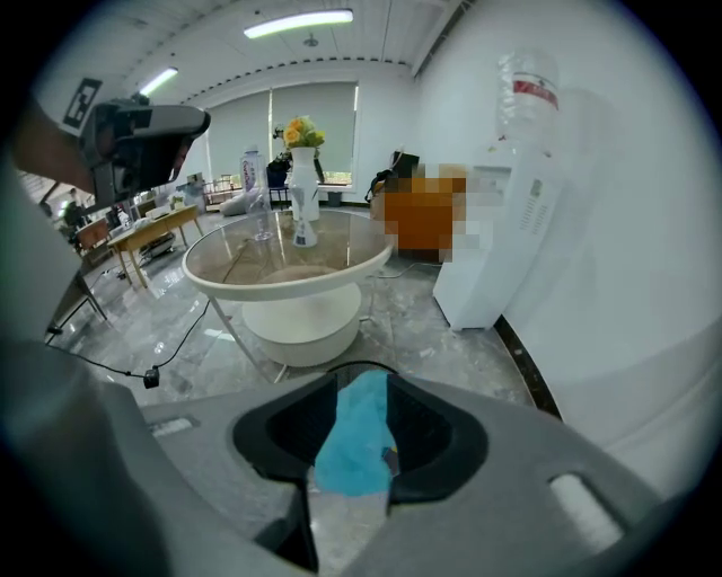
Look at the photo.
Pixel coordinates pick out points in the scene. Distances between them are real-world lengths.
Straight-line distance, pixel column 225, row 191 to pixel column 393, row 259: 4.50 meters.
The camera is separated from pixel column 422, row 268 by 1.33 meters.
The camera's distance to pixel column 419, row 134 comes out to 2.16 meters.
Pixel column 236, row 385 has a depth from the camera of 0.51 meters.
